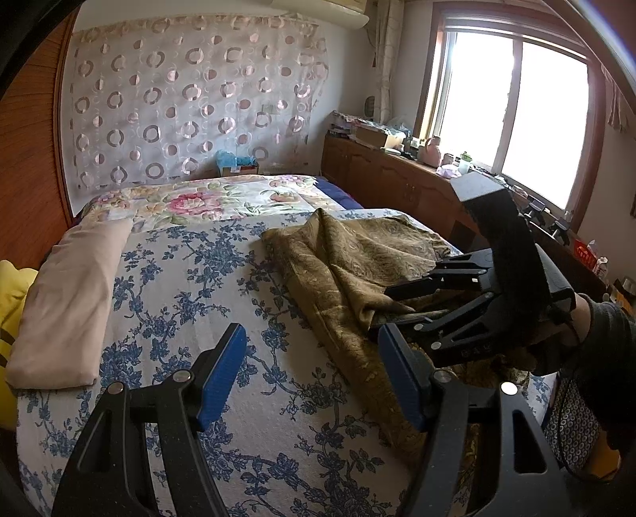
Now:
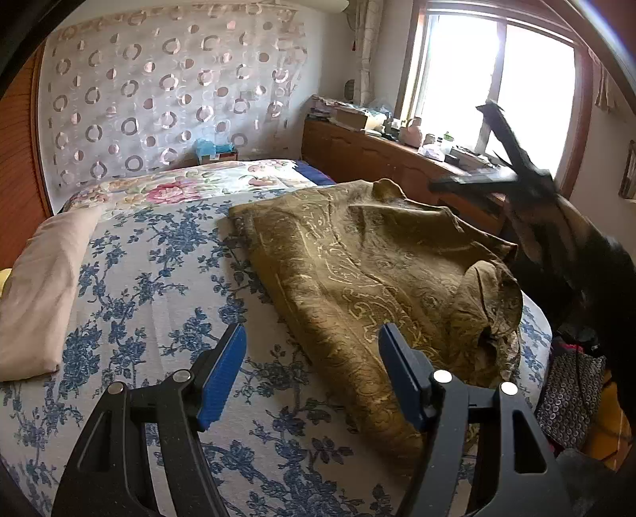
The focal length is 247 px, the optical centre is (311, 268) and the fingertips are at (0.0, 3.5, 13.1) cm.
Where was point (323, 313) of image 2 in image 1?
[360, 342]
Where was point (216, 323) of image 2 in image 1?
[260, 346]
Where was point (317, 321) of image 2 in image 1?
[355, 349]
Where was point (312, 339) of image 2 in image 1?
[351, 364]
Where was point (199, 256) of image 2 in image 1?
[238, 279]
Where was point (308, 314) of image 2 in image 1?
[347, 342]
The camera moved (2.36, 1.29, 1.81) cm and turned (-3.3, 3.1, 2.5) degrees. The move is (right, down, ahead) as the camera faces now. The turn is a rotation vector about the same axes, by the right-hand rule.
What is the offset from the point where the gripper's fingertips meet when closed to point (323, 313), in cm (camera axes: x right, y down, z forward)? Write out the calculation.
In image 1: (360, 342)
Lens distortion: too large to triangulate
Estimated depth ≈ 17.9 cm
Right of the camera = (x - centre x) * depth / focal length = (323 - 311) * 17.9 / 247 = 0.9 cm
Down from the camera = (y - centre y) * depth / focal length = (313 - 268) * 17.9 / 247 = 3.3 cm
From the fingertips = (right, down, depth) - fingertips = (0.9, 3.3, 17.9) - (0.0, 3.5, 13.1) = (0.9, -0.2, 4.8) cm
Between the fingers? no
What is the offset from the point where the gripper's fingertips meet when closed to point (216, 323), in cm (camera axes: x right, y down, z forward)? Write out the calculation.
In image 1: (260, 346)
Lens distortion: too large to triangulate
Estimated depth ≈ 18.0 cm
Right of the camera ≈ -7.5 cm
Down from the camera ≈ 4.3 cm
From the fingertips = (right, down, depth) - fingertips = (-7.5, 4.3, 18.0) - (0.0, 3.5, 13.1) = (-7.5, 0.8, 4.9) cm
Between the fingers? no
